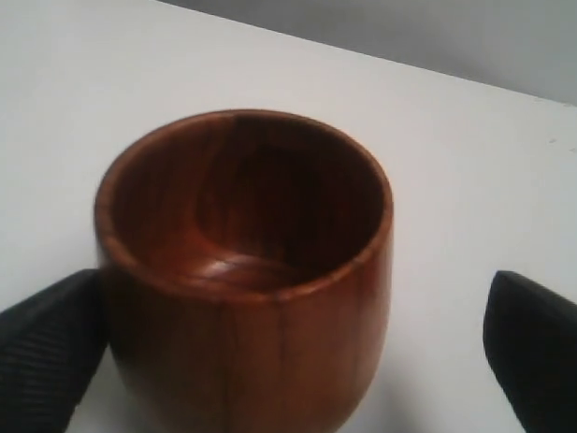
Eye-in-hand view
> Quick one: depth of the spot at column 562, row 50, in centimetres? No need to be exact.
32 cm
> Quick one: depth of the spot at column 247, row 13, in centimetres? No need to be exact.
43 cm
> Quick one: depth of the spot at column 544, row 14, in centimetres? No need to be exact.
31 cm
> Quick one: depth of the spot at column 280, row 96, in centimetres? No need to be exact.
30 cm
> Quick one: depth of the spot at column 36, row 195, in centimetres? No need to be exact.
21 cm
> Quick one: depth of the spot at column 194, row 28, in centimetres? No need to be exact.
37 cm
